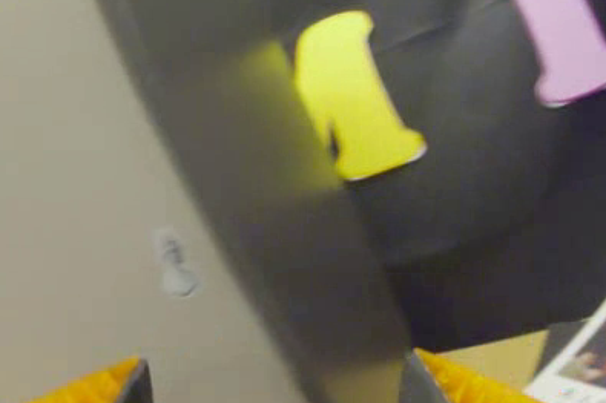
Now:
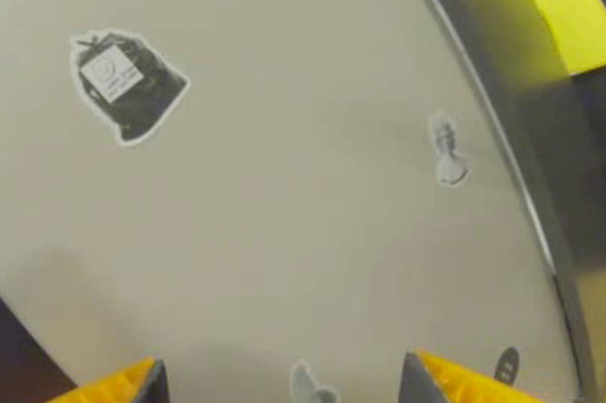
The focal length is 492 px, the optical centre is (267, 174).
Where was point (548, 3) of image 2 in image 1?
[331, 110]
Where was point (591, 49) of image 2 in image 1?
[375, 154]
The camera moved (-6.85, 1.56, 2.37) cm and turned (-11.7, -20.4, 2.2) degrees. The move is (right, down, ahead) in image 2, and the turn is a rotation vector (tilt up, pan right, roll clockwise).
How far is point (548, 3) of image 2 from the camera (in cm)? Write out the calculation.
Same point in image 1: (331, 110)
Lens distortion: too large to triangulate
Estimated depth ≈ 58.0 cm
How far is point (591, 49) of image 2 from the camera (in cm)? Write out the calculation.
Same point in image 1: (375, 154)
Lens distortion: too large to triangulate
Estimated depth ≈ 57.1 cm
